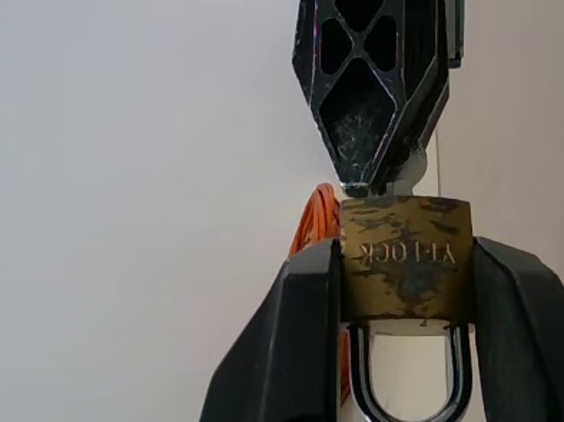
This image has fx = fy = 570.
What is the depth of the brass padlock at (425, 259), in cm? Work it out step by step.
Actual span ≈ 2.1 cm
Edges: (343, 258), (471, 260)
Span in the image = sqrt((471 - 343)^2 + (260 - 258)^2) = 128 px
Depth = focal length * actual span / span in the image = 570 * 2.1 / 128 = 9.4 cm
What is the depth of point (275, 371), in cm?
6.5
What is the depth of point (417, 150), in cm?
11.0
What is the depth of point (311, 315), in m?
0.073
